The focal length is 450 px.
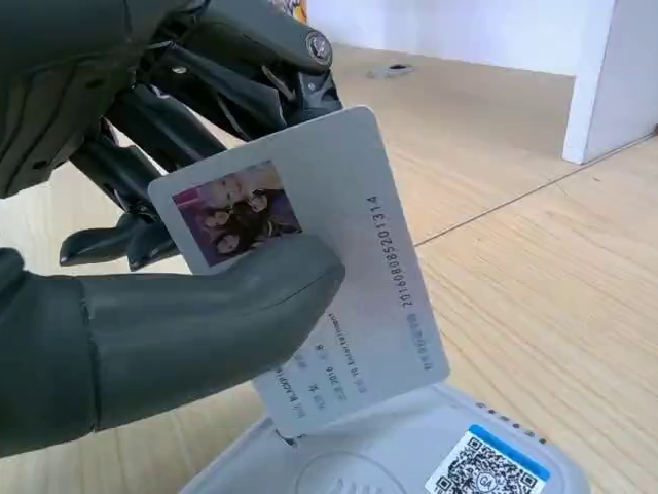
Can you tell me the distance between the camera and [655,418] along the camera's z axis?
166 millimetres

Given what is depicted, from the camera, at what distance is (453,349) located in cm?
20.1

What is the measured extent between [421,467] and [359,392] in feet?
0.093

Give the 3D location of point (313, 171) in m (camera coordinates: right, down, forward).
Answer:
(-0.004, -0.020, 0.116)

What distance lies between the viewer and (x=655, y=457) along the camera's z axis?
0.505 ft

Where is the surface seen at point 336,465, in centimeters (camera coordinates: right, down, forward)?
(0.2, 6.5, 13.2)

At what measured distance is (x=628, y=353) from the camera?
192 mm

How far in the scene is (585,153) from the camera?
348 mm

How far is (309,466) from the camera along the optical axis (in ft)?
0.434

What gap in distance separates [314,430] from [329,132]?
0.093 meters

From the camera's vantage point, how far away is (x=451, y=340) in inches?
8.09

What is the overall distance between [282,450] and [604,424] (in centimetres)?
11.6

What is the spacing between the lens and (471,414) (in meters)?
0.142

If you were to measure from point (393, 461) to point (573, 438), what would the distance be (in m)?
0.074

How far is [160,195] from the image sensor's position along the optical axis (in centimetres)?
11.5

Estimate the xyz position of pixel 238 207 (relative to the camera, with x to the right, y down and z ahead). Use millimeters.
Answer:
(-24, -11, 119)

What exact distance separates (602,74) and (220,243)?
1.060 feet
